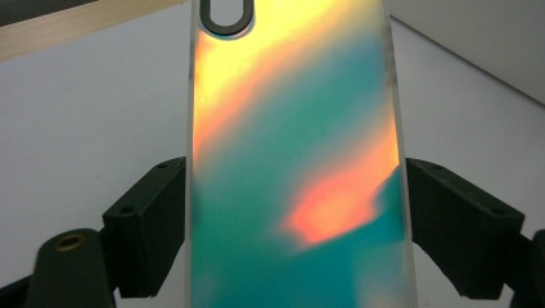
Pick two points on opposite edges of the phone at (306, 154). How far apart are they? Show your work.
Real span ≈ 6.0 cm
Edge pixels: (189, 154), (401, 154)
Span in pixels = 401 - 189 = 212 px
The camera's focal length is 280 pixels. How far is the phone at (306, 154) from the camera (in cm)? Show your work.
Depth = focal length · real span / span in pixels = 280 · 6.0 / 212 = 7.9 cm
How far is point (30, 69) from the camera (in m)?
0.239
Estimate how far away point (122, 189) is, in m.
0.186
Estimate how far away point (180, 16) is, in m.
0.306
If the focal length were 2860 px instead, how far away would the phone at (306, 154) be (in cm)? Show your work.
Depth = focal length · real span / span in pixels = 2860 · 6.0 / 212 = 80.9 cm
